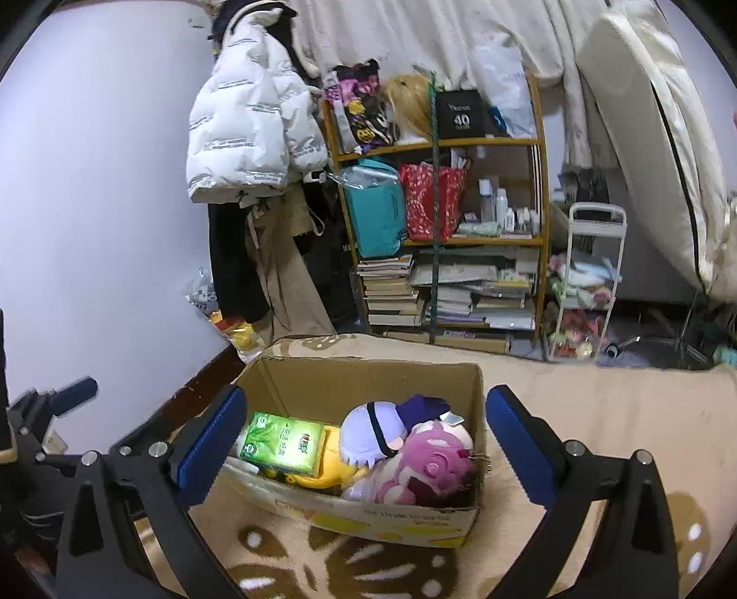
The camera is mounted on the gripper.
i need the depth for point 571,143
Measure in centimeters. 72.8
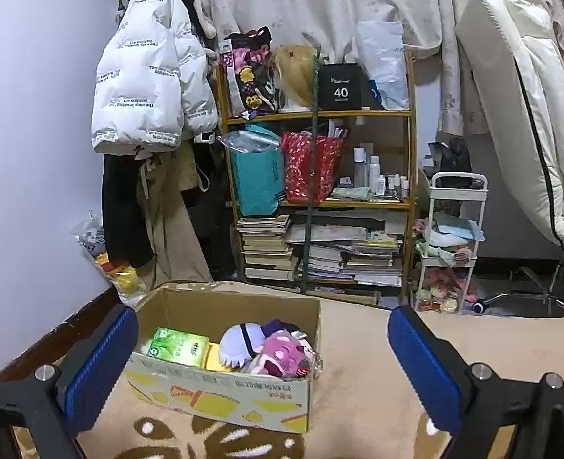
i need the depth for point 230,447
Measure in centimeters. 29.1
